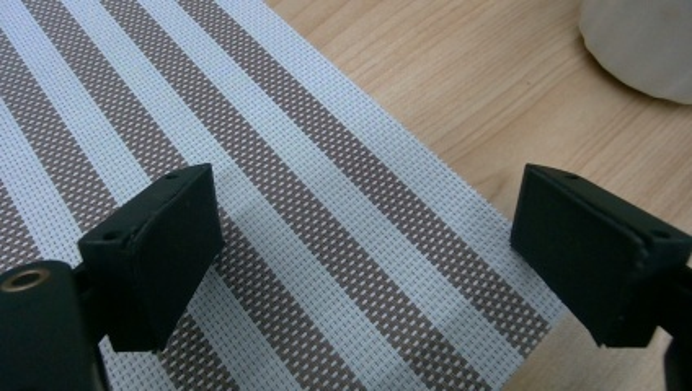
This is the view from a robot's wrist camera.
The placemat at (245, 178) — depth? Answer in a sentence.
Its depth is about 0.107 meters.
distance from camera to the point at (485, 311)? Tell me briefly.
About 0.092 meters from the camera.
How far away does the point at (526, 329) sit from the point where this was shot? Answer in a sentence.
The camera is 0.090 meters from the point at (526, 329).
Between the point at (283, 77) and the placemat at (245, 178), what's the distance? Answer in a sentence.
I'd say 0.040 meters.
